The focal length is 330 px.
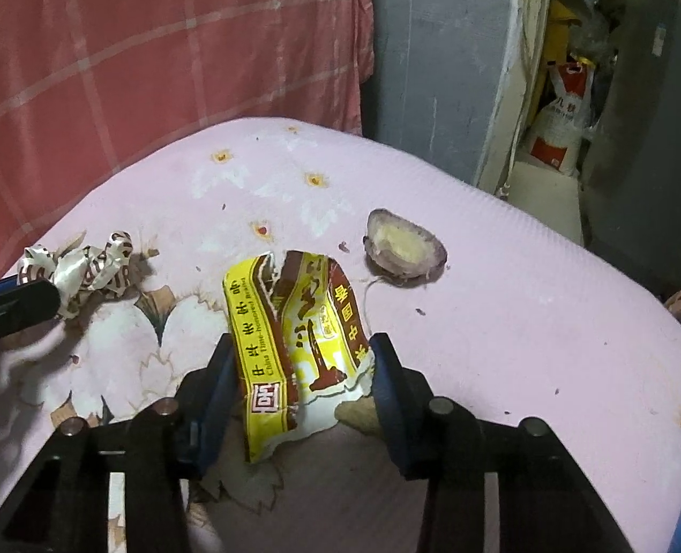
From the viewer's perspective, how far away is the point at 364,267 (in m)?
0.163

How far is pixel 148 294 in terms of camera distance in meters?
0.140

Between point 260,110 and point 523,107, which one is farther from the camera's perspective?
point 523,107

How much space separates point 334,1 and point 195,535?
19.22 inches

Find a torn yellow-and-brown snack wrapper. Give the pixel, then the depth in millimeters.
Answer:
[292,328], 108 millimeters

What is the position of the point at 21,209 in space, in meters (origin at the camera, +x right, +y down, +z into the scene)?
(-0.255, -0.051, 0.167)

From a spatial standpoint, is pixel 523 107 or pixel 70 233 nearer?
pixel 70 233

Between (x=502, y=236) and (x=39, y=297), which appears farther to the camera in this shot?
(x=502, y=236)

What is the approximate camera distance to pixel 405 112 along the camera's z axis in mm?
536

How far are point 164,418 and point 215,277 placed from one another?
0.092 metres

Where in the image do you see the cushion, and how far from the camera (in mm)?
[521,349], 131 mm

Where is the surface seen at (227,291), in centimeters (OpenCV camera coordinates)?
(-3.6, 0.5, 10.2)

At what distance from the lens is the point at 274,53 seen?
291 millimetres

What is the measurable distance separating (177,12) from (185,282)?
232 mm

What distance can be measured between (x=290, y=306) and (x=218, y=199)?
4.27 inches

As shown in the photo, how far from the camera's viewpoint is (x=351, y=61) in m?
0.397

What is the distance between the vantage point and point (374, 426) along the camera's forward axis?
0.110 meters

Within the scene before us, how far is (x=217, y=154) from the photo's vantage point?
0.206m

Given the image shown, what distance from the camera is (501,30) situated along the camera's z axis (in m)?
0.339

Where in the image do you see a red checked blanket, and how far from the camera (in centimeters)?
(120, 54), 16.8 centimeters

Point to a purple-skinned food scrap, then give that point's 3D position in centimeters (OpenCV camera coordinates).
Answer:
[406, 247], at (3.2, -1.3, 15.5)
